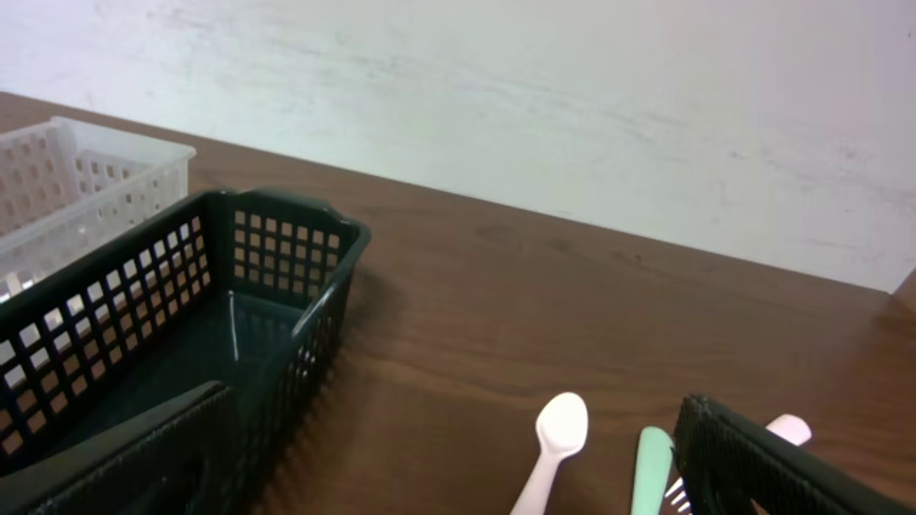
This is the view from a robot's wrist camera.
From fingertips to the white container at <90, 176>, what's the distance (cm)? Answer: 43.3 centimetres
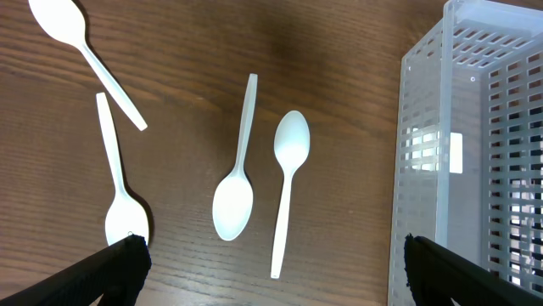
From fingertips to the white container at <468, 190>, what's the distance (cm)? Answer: 30.4 centimetres
